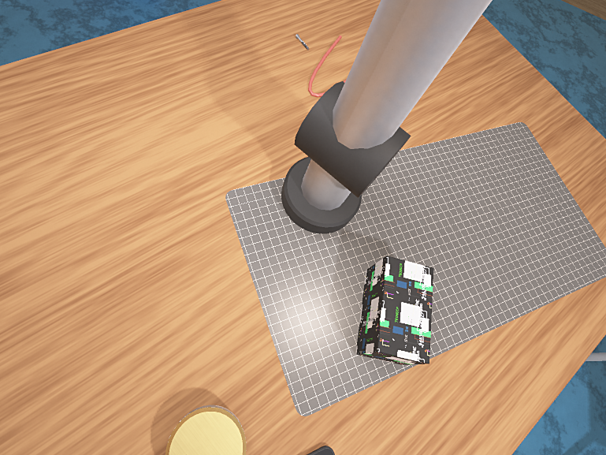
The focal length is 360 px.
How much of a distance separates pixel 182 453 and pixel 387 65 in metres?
0.426

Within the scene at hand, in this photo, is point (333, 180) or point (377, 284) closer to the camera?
point (333, 180)

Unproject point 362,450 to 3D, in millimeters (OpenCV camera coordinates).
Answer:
(75, 278, 447)

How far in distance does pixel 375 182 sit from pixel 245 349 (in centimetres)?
33.3

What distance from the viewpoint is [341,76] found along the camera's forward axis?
67.1cm

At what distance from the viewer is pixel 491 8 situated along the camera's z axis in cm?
224.2

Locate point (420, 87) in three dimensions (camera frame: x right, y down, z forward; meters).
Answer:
(0.098, -0.117, 0.300)

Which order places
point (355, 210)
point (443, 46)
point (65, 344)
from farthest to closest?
point (355, 210) → point (65, 344) → point (443, 46)

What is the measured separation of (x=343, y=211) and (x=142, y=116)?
344 mm

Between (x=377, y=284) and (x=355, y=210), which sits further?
(x=355, y=210)

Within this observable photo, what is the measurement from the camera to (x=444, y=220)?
1.966 feet

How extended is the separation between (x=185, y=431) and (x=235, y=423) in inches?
2.08

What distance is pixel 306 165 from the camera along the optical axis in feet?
1.775

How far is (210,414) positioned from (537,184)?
0.671 m

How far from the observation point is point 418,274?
1.537ft

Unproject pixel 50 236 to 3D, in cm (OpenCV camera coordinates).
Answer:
(-32.7, 1.2, 46.1)

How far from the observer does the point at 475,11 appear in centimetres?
23.9

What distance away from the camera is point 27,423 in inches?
15.24

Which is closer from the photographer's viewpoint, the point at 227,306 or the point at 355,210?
the point at 227,306

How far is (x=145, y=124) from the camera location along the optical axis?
54.8cm

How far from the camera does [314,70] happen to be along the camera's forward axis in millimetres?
656

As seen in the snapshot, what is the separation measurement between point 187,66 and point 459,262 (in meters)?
0.555

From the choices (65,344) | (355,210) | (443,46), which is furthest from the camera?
(355,210)
